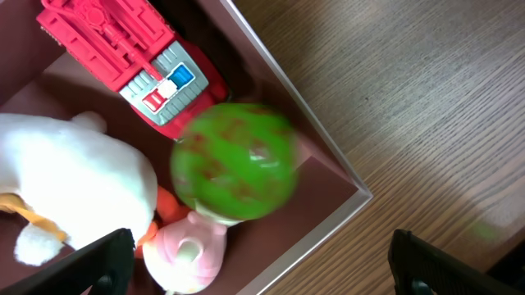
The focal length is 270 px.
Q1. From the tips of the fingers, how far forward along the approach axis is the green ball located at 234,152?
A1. 4.9 centimetres

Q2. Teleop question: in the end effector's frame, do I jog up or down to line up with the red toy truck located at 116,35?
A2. up

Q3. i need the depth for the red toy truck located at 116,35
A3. 12.6 centimetres

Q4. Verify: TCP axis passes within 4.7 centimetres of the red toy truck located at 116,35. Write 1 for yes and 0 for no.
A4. 0

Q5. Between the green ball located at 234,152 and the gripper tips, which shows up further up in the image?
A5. the green ball located at 234,152

